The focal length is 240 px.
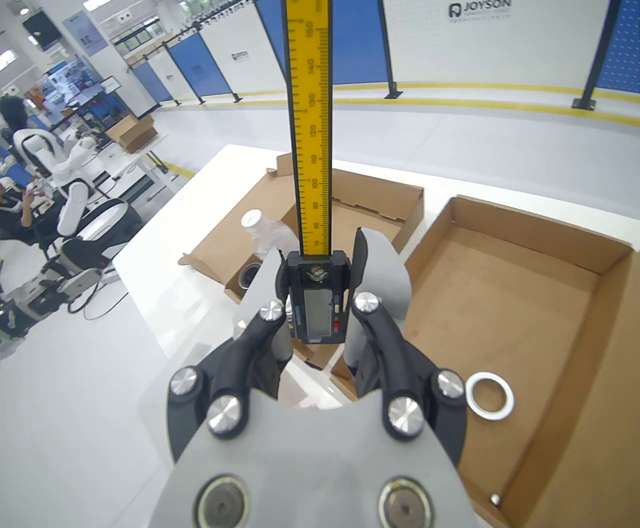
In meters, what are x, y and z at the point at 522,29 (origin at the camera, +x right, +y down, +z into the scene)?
(1.330, -1.459, 1.376)

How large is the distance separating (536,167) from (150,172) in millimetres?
3508

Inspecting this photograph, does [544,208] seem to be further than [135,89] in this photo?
No

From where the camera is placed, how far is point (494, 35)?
4.936 ft

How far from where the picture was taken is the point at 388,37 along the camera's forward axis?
1954 millimetres

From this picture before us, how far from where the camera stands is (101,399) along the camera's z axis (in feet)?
4.621

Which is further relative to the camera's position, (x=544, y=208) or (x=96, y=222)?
(x=96, y=222)

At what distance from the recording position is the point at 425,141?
179.1 centimetres

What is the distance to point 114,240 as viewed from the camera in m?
2.235

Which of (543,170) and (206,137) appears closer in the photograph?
(543,170)

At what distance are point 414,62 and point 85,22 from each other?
22.553 ft

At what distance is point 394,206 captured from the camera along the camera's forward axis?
429 millimetres

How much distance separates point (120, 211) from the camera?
2246 millimetres

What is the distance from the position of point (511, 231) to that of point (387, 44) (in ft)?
8.111

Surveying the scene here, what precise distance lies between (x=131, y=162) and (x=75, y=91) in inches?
197.15

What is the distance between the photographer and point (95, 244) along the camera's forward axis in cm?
209.4

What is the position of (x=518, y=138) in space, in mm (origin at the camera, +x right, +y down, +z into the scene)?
(1310, -751, 1481)
